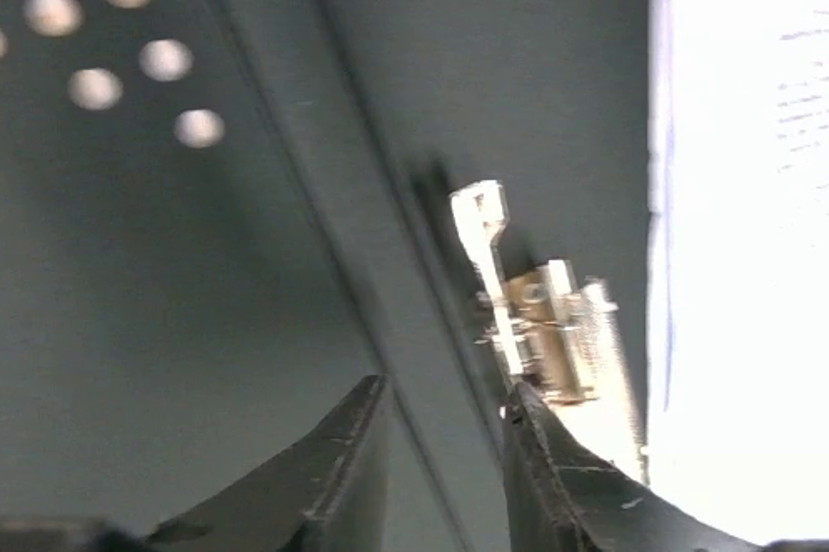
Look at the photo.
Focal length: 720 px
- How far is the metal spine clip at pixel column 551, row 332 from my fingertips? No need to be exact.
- 2 inches
